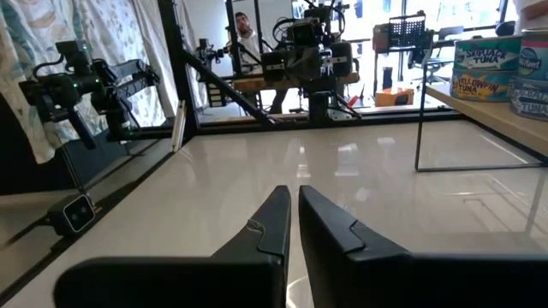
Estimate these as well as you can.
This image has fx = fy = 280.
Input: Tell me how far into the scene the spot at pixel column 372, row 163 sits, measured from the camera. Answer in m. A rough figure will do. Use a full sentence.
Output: Looking through the camera, the spot at pixel column 372, row 163 is about 0.51 metres away.
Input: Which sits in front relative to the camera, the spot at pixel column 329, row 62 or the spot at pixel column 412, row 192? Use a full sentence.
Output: Of the spot at pixel column 329, row 62 and the spot at pixel column 412, row 192, nearest the camera position is the spot at pixel column 412, row 192.
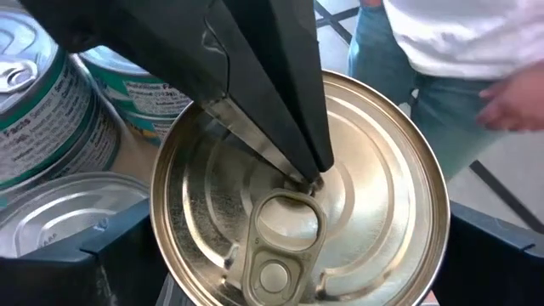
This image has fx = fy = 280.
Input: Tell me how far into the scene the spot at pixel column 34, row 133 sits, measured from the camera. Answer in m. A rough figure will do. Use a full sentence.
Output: Looking through the camera, the spot at pixel column 34, row 133 is about 0.11 metres away.
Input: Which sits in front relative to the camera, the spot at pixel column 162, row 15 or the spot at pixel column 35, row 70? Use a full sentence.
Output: Of the spot at pixel column 162, row 15 and the spot at pixel column 35, row 70, nearest the camera position is the spot at pixel column 162, row 15.
